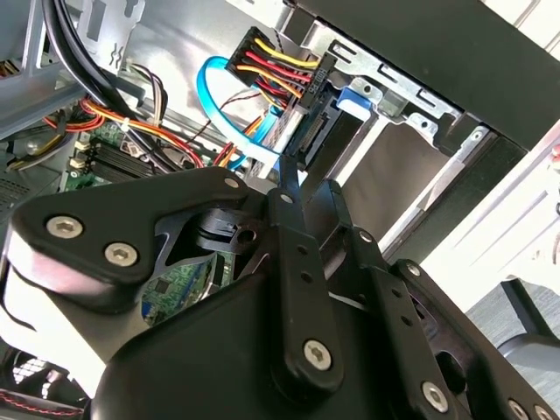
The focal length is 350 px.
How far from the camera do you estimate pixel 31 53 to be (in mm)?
199

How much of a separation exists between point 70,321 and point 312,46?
5.25 inches

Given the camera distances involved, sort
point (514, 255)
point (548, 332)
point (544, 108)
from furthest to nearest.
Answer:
point (548, 332) → point (514, 255) → point (544, 108)

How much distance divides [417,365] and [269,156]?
125mm

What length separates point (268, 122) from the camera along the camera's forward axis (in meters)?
0.250

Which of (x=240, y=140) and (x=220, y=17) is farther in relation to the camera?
(x=220, y=17)

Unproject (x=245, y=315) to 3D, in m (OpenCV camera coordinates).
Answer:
(-0.007, 0.023, 0.074)

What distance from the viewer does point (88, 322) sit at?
0.065 meters

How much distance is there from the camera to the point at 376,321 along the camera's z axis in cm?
8.6

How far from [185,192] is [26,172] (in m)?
0.325

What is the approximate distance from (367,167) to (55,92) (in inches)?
10.11

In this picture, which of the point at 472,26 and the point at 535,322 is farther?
the point at 535,322

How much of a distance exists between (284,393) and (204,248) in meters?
0.057

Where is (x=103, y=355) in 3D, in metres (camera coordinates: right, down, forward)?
(-0.031, 0.026, 0.061)

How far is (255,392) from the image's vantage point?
0.060 meters

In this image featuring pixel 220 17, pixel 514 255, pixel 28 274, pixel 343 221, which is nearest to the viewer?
pixel 28 274

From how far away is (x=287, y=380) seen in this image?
0.061 meters

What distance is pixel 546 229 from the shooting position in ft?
1.326

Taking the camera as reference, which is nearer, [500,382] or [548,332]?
[500,382]

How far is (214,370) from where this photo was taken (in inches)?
2.39

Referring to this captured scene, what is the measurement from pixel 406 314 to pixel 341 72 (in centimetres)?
11.8

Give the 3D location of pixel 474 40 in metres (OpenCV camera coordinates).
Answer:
(0.080, -0.069, 0.141)

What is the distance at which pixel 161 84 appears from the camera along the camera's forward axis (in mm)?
269
